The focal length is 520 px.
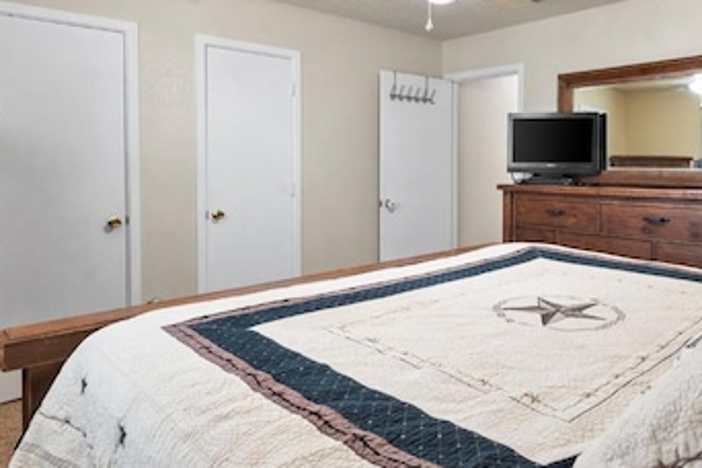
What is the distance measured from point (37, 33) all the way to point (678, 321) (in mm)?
3408

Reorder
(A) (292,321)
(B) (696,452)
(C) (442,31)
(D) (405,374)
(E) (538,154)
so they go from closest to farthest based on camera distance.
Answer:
(B) (696,452) → (D) (405,374) → (A) (292,321) → (E) (538,154) → (C) (442,31)

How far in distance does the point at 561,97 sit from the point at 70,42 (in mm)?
3248

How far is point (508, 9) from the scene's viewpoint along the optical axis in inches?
142

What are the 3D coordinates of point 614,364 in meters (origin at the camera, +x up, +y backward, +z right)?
(-0.25, -0.98, 0.52)

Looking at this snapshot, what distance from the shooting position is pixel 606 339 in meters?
1.11

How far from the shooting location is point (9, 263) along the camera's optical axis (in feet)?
10.5

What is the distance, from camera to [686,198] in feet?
8.87

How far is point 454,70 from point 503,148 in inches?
40.2

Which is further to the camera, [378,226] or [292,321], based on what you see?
[378,226]

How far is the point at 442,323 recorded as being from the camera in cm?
130

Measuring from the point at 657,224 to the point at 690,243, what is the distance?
21 centimetres

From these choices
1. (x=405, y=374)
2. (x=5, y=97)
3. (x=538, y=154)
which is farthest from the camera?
(x=538, y=154)

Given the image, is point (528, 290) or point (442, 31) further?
point (442, 31)

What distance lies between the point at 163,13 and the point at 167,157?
909 mm

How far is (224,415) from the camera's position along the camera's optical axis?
0.93 meters

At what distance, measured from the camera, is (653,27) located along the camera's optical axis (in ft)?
10.3

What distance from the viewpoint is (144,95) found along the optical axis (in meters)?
3.46

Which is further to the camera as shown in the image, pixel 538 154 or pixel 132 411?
pixel 538 154

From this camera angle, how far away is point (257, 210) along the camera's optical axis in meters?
3.97

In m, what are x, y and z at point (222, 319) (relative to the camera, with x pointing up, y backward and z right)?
(-0.20, -1.41, -0.29)

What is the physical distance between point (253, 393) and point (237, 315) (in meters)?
0.47

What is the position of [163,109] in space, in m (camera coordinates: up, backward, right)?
(0.82, -3.54, -1.15)
